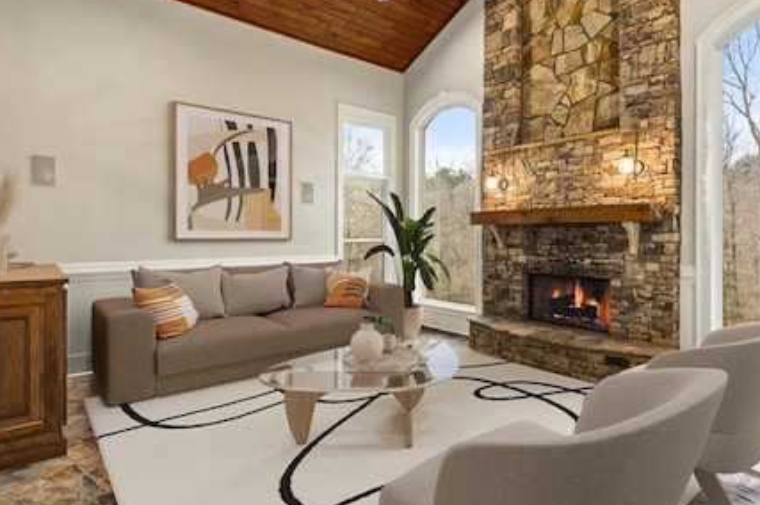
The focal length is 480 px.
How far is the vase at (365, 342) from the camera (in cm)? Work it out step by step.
Opposite edges: (367, 321), (367, 363)
Actual size ~ 25.2 cm
Size in the image = 363 - 321 = 42 px
Depth = focal length * actual size / size in the image = 480 * 25.2 / 42 = 288.0 cm
